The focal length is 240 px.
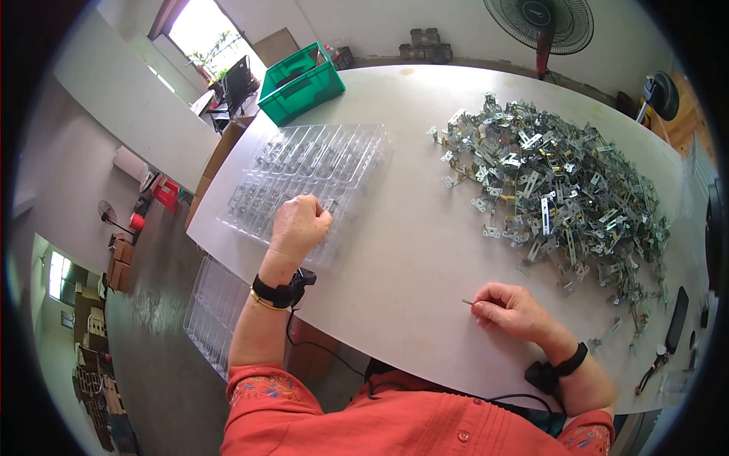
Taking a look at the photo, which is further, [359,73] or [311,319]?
[359,73]

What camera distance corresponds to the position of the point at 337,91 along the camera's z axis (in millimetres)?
730

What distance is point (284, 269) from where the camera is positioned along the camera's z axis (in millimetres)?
304

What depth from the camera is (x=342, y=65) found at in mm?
2254

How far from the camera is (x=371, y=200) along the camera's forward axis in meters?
0.515

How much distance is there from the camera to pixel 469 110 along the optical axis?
20.27 inches

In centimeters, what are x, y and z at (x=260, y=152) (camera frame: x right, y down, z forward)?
(-34.6, -26.9, 65.5)

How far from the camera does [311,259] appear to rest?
0.401 m

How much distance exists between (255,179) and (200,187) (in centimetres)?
143.9

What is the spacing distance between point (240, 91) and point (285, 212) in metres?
2.808

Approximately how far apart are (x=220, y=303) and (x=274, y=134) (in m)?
0.594

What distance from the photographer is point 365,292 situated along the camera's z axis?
439 millimetres

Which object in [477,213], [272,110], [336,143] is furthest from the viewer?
[272,110]

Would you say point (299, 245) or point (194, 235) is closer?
point (299, 245)

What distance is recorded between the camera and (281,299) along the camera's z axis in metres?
0.319

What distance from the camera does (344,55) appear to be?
7.305 feet

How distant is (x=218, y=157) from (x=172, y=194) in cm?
214.1

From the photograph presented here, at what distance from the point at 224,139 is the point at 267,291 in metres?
1.853

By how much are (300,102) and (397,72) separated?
0.374 metres

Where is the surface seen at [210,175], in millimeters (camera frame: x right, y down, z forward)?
(-1295, -503, 1546)

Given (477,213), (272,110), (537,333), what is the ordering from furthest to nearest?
(272,110), (477,213), (537,333)

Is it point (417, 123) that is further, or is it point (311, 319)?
point (417, 123)

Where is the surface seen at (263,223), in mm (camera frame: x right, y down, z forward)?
(-254, -31, 524)
